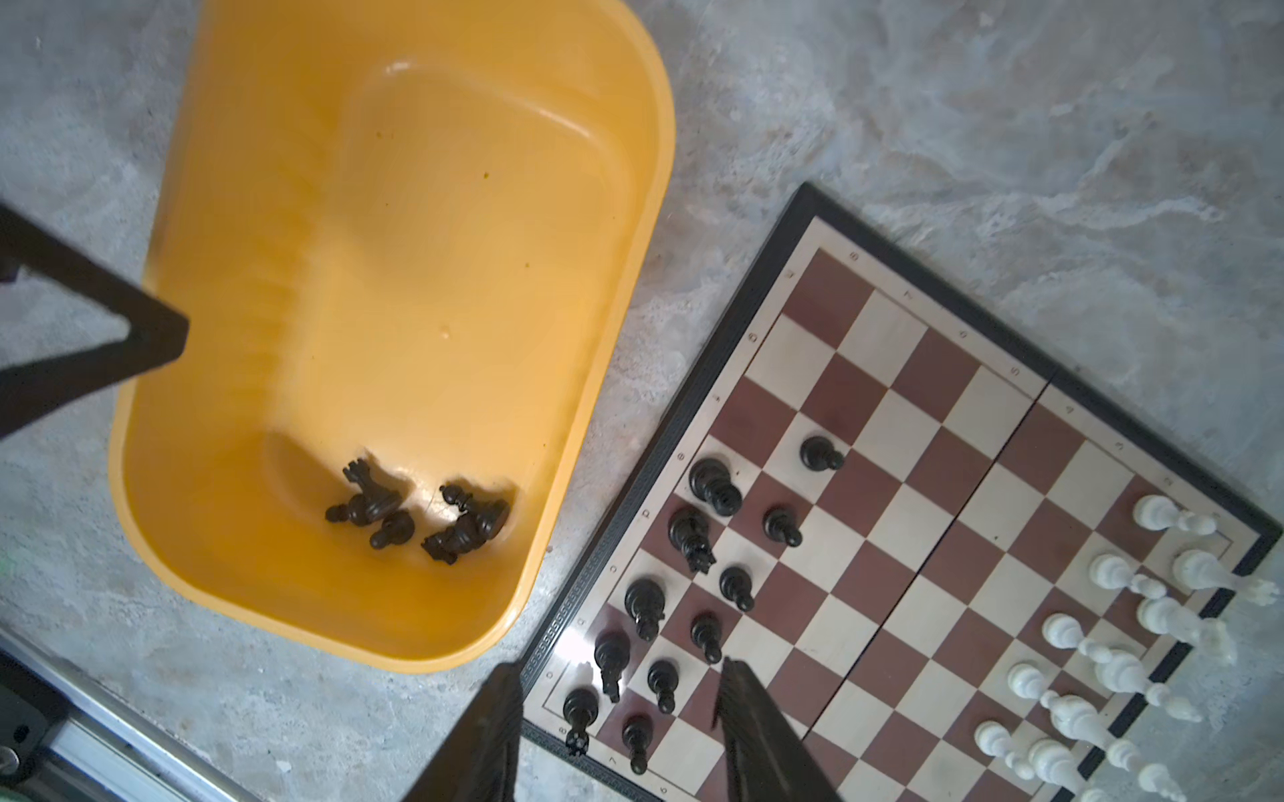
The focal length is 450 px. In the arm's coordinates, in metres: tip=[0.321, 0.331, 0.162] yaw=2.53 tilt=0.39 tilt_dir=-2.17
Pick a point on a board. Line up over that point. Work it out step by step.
Board: pixel (903, 486)
Where the gripper would land: (614, 520)
Offset right in the image ≈ 0.141 m
Offset up in the image ≈ 0.016 m
Image right, in the arm's axes = (cos(yaw), sin(yaw)) = (cos(2.53), sin(2.53)) = (-0.819, 0.574)
Image up, in the arm's axes = (-sin(yaw), cos(yaw)) = (-0.574, -0.819)
Move = offset right * image right + offset up * image up = 0.141 * (-0.819, 0.574) + 0.016 * (-0.574, -0.819) = (-0.125, 0.068) m
Target = tip + move = (0.321, 0.331) + (-0.125, 0.068) = (0.196, 0.399) m
Distance to move = sqrt((-0.125)^2 + 0.068^2) = 0.142 m
Lined up before moving (within 0.02 m)? 0.142 >= 0.02, so no
